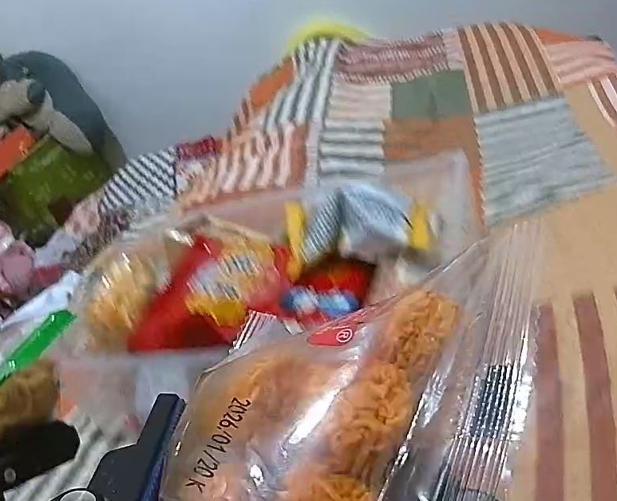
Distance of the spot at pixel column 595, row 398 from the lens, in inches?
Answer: About 7.5 inches
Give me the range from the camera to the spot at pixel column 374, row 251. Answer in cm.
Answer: About 23.7 centimeters
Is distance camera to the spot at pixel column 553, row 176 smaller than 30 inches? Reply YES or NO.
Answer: YES
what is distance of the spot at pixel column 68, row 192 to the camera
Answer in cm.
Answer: About 162.5 centimeters
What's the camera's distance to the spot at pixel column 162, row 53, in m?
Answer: About 1.610 meters
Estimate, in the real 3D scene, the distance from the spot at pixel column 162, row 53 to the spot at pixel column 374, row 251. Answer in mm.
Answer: About 1638 millimeters
